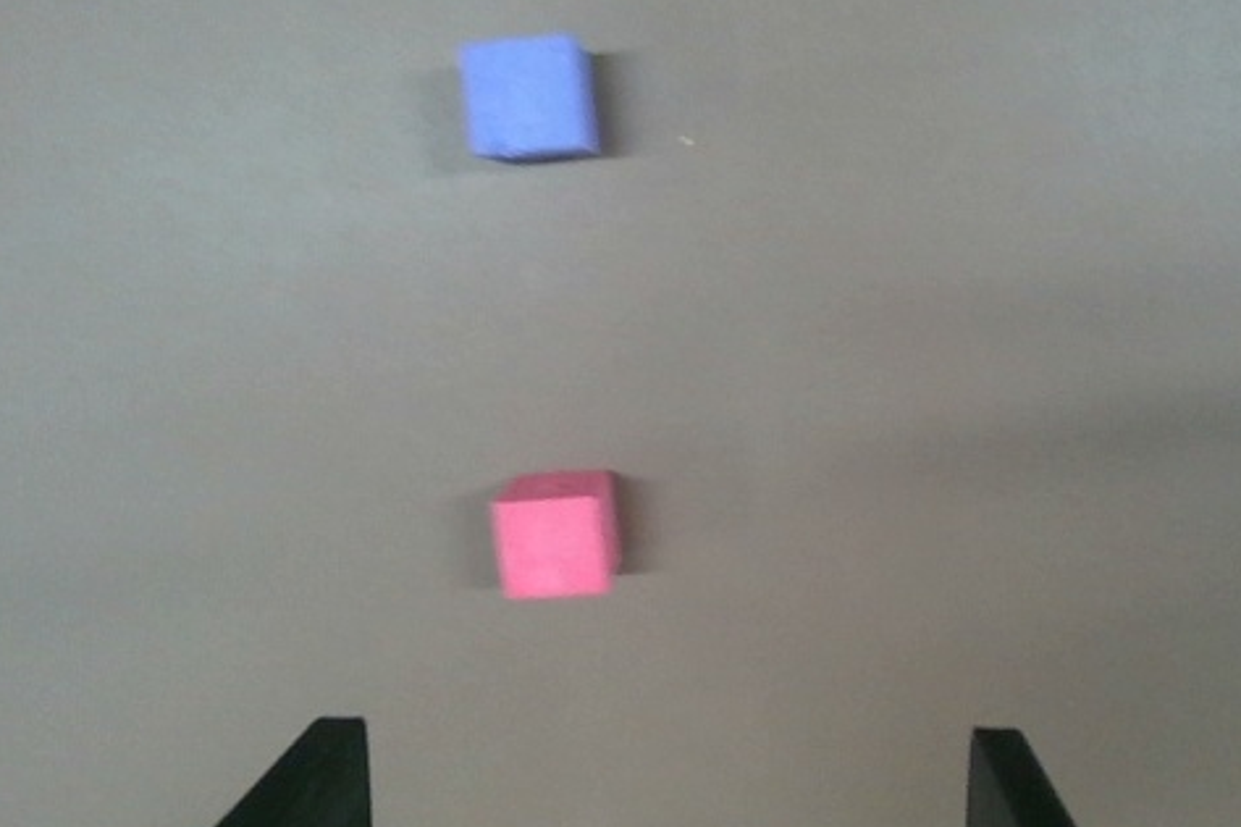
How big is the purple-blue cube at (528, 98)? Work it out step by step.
Actual span ≈ 6.8 cm
Edge pixels: (464, 106), (592, 91)
Span in pixels = √((592 - 464)² + (106 - 91)²) = 129 px
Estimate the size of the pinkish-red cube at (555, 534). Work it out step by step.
Actual span ≈ 7.6 cm
Edge pixels: (550, 472), (561, 598)
Span in pixels = √((561 - 550)² + (598 - 472)²) = 126 px
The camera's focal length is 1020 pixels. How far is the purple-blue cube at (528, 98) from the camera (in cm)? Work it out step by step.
Distance from the camera = focal length × actual span / span in pixels = 1020 × 6.8 / 129 = 53.8 cm
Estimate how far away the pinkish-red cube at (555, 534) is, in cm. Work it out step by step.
Distance from the camera = focal length × actual span / span in pixels = 1020 × 7.6 / 126 = 61.5 cm
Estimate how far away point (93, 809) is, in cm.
67.8
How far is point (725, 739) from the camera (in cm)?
67.2
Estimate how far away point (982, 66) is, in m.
0.594
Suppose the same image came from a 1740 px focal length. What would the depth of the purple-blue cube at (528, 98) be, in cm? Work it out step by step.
Distance from the camera = focal length × actual span / span in pixels = 1740 × 6.8 / 129 = 91.7 cm
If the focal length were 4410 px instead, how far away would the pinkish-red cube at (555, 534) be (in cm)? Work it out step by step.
Distance from the camera = focal length × actual span / span in pixels = 4410 × 7.6 / 126 = 266.0 cm
